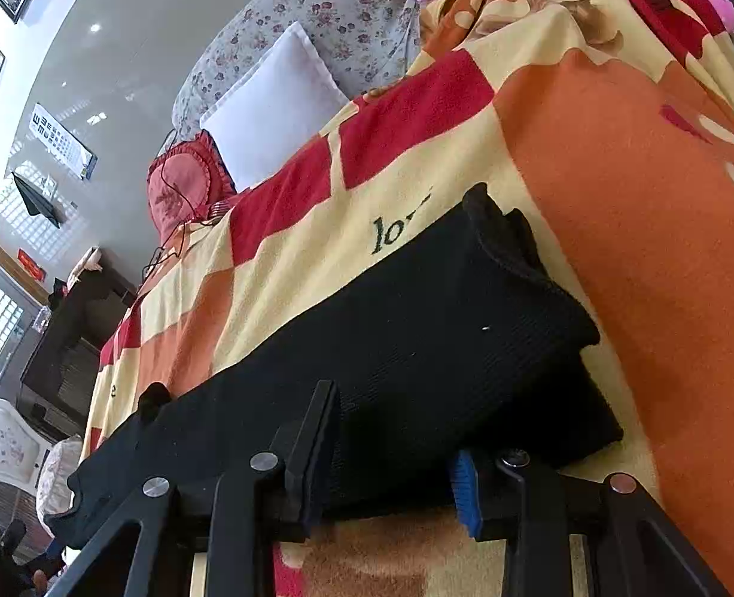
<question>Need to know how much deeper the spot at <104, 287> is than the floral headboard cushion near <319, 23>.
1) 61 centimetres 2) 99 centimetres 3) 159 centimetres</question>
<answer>2) 99 centimetres</answer>
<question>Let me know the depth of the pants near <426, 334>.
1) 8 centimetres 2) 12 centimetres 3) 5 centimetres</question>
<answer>2) 12 centimetres</answer>
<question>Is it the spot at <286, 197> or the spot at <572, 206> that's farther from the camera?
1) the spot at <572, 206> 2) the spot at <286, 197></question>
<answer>2) the spot at <286, 197></answer>
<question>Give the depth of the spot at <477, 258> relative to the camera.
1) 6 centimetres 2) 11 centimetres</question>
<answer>2) 11 centimetres</answer>
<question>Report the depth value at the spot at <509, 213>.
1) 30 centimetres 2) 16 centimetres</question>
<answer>2) 16 centimetres</answer>
